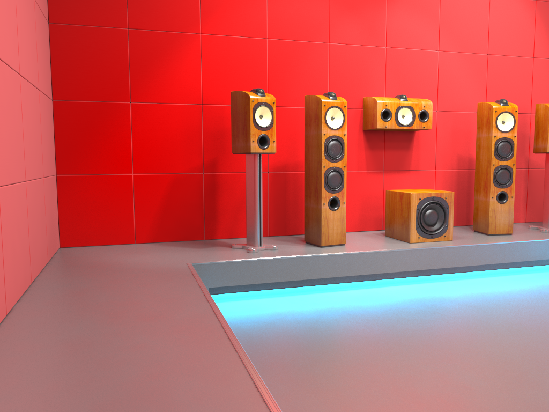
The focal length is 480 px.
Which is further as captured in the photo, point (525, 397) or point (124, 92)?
point (124, 92)

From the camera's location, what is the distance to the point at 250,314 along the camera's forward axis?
263 cm

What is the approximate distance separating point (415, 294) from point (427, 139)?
1598 mm

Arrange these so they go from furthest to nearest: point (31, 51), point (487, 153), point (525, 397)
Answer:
point (487, 153), point (31, 51), point (525, 397)

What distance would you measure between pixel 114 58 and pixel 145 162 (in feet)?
2.41

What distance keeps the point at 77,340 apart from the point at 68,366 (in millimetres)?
206

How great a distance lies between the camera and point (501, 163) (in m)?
3.65

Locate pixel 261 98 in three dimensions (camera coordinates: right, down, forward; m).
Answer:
(-0.08, -0.68, 3.03)

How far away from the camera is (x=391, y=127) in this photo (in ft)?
12.1

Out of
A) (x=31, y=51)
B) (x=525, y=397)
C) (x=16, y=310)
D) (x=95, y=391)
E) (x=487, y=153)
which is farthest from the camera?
(x=487, y=153)

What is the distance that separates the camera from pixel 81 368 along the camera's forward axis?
1375 mm

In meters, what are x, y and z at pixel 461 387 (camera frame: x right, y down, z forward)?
(0.70, 0.68, 1.78)

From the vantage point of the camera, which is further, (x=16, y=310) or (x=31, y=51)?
(x=31, y=51)

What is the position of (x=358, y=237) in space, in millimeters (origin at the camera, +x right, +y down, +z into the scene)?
(645, 241, 3657)

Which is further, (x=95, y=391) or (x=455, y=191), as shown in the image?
(x=455, y=191)

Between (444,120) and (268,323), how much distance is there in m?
2.57

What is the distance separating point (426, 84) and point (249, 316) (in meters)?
2.57

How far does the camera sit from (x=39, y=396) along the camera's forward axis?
3.99 ft

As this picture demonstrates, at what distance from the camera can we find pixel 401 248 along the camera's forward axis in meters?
3.17

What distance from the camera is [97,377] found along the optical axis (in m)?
1.32

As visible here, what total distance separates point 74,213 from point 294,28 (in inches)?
82.7

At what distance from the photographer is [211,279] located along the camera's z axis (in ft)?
9.18

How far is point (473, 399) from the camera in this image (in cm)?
168
